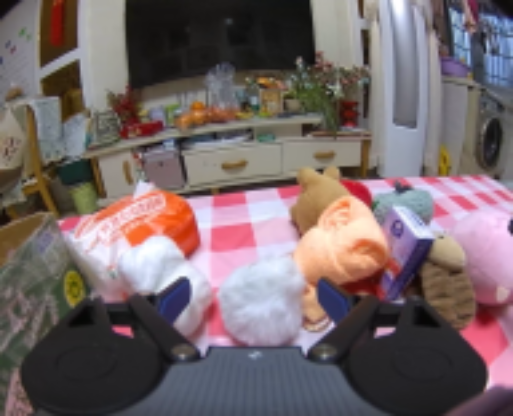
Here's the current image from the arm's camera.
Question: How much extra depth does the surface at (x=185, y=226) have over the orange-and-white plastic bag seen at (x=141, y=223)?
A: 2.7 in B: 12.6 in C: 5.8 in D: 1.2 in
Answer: D

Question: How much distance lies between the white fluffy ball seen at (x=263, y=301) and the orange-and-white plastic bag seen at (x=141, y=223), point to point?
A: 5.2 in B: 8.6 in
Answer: A

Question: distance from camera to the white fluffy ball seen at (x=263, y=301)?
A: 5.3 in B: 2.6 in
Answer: A

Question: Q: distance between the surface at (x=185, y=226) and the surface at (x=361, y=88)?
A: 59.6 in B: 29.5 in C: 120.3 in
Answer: A

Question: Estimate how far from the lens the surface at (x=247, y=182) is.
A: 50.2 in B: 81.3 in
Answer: A

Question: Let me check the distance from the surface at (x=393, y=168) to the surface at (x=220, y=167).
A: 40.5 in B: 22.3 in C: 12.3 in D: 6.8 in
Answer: A

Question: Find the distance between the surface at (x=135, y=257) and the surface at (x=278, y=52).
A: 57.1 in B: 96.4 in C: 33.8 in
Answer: A

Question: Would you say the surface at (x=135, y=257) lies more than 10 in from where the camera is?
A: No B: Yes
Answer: A

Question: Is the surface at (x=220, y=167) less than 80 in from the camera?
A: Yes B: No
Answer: A

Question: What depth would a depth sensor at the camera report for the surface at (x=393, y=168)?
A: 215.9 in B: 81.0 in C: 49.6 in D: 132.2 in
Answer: C

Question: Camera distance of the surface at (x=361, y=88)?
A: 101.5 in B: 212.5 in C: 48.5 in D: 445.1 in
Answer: C

